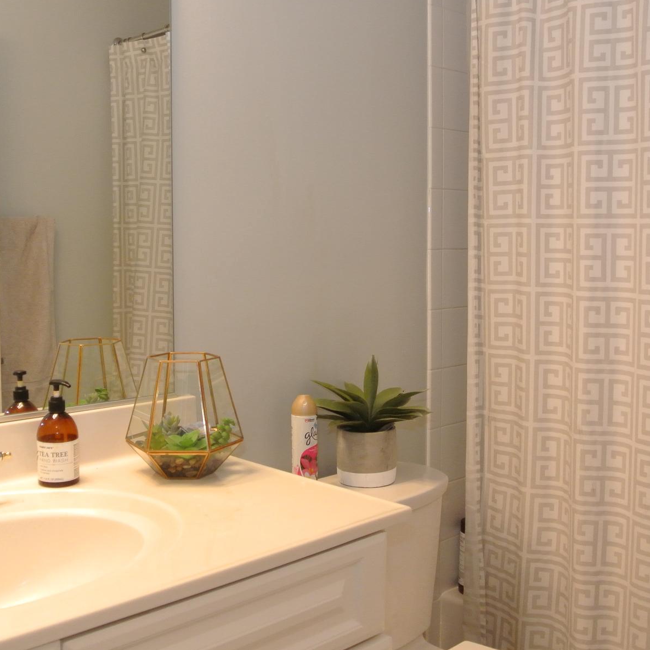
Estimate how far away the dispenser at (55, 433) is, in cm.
139.8
